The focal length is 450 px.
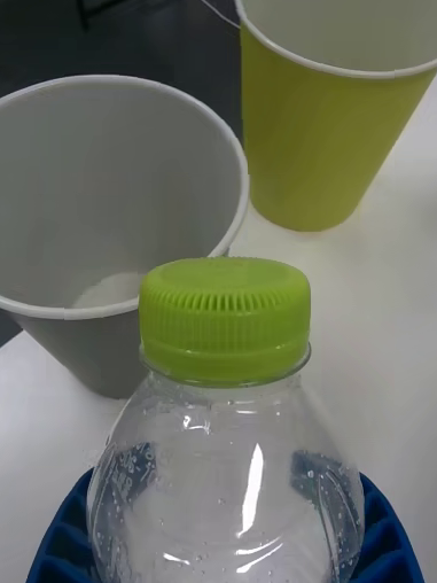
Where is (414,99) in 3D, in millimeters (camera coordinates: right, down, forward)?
(180, -176, 421)

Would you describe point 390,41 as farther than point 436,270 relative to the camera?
No

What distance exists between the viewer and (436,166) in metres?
0.65

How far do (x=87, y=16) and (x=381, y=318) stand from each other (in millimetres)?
2031

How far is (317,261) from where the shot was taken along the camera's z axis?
0.55 m

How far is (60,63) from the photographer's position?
1.84 m

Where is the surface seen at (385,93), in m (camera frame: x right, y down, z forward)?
(0.141, -0.166, 0.388)

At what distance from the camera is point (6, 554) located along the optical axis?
379mm

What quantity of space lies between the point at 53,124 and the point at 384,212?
0.42m

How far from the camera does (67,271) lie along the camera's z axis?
18.78 inches

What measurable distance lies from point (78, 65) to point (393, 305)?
5.803ft

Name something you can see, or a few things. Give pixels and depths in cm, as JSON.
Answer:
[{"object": "large gray paper cup", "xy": [93, 183], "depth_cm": 41.8}]

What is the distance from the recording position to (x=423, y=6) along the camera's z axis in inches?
17.89

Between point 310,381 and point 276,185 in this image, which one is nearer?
point 310,381

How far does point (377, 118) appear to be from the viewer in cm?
41.8

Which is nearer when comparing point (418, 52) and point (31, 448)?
point (31, 448)

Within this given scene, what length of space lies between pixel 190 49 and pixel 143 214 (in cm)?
172.7

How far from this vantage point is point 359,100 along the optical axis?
15.42 inches
